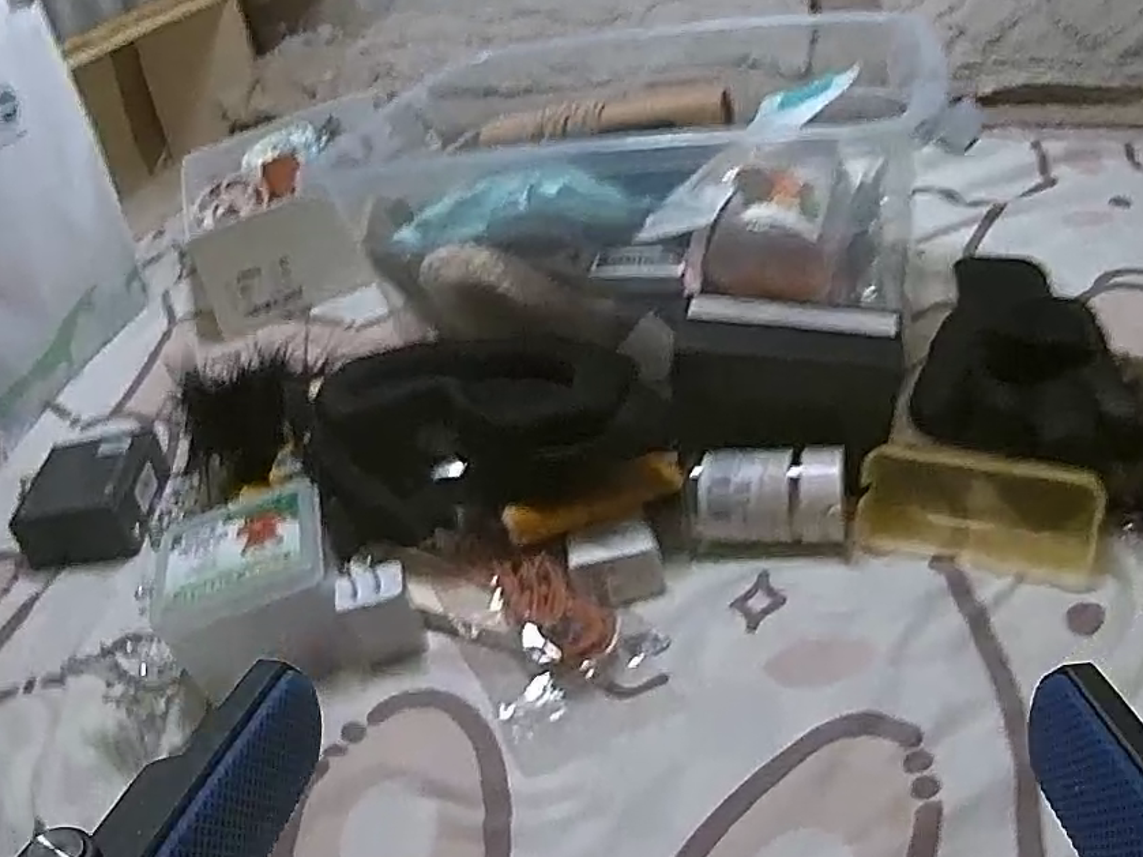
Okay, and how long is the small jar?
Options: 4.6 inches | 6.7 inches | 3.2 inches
3.2 inches
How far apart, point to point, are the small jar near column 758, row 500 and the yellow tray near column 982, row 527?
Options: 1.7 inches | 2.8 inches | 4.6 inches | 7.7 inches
4.6 inches
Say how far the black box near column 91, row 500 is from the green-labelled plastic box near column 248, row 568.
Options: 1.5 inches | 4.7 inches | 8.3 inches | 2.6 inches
8.3 inches
